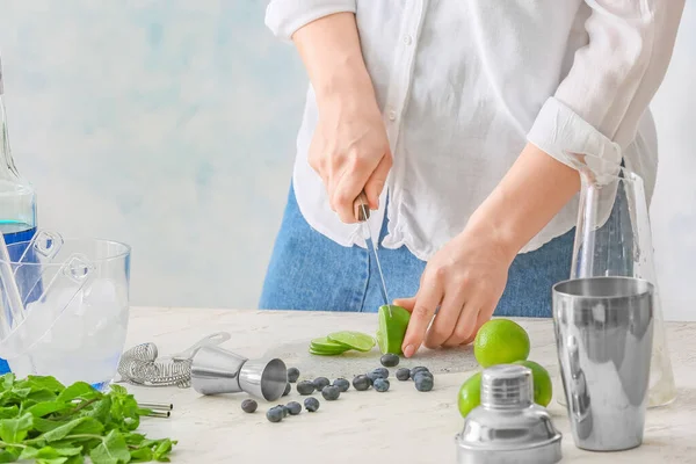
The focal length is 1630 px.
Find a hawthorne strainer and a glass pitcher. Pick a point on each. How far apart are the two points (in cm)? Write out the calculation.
Hawthorne strainer: pixel (162, 367), depth ≈ 167.7 cm
Glass pitcher: pixel (620, 248), depth ≈ 152.7 cm
Gap across the image ≈ 46.1 cm
Depth gap = 167.7 - 152.7 = 15.0 cm
Distance = √(gap across the image² + depth gap²) = √(46.1² + 15.0²) = 48.5 cm
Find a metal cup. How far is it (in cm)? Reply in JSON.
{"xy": [606, 359], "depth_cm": 142.1}
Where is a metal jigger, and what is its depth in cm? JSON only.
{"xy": [237, 374], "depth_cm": 160.0}
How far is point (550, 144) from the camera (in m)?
1.808
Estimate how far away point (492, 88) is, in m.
1.939
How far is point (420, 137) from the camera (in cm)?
198.7
